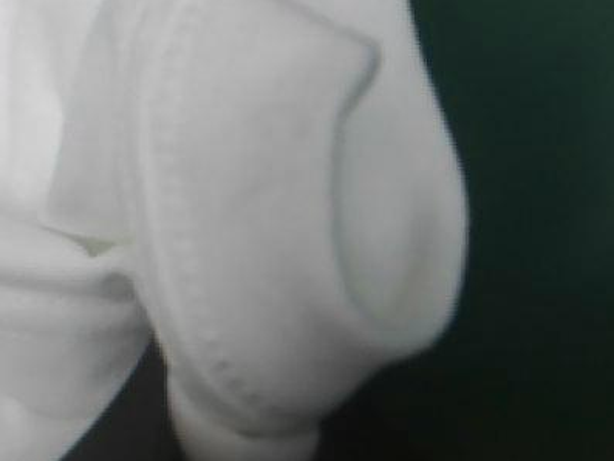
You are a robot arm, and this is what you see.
Based on this photo, what's the distance between pixel <607, 115> and pixel <525, 344> in centimeters? Just the number. 3.2
Based on this photo, what's the distance between pixel <47, 115> and pixel <34, 426> in centimeters? Just the number. 5.7
Based on this photo, what's the distance between pixel <42, 327> and pixel <552, 336> in centimeters? Just the number. 7.8
Which of these is closer to the viewer: pixel <34, 426> or pixel <585, 393>? pixel <585, 393>
Is it pixel <607, 115> or pixel <42, 327> that's farther from the camera? pixel <42, 327>
From where this photo was taken, how far away is pixel <525, 344> in centimeters? Just the number. 10.8
If I'm looking through this camera, how far away is pixel <552, 336> in centimeters? Just the number. 10.6
